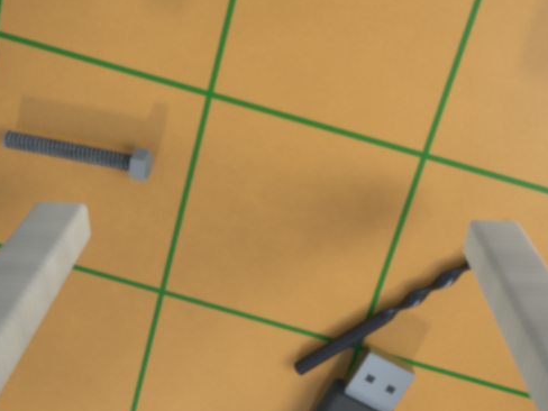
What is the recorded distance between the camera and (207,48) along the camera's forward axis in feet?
0.387

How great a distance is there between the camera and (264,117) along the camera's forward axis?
0.121 metres

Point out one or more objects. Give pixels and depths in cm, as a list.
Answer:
- bolt (83,153): 12.2 cm

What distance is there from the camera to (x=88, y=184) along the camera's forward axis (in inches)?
5.08

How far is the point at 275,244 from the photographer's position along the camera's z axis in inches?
5.08

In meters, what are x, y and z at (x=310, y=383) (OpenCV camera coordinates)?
(0.009, 0.042, 0.138)

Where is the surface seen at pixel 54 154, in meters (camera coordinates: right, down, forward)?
(-0.047, -0.011, 0.123)

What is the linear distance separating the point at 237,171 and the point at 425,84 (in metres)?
0.044

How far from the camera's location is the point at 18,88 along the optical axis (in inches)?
4.88

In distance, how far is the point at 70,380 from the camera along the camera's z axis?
0.144 metres

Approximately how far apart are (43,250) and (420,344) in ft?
0.281

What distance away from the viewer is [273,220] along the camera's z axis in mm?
128

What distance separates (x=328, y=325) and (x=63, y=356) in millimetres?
65

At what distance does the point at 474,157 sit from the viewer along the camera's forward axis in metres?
0.120
